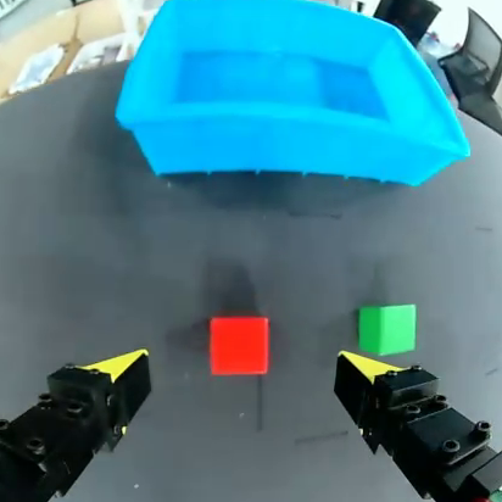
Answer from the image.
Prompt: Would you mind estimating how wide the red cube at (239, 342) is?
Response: approximately 3.1 centimeters

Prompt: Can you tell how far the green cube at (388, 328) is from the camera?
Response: approximately 13.6 centimeters

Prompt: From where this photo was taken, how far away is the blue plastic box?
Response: approximately 19.2 centimeters

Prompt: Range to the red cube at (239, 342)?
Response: approximately 12.9 centimeters

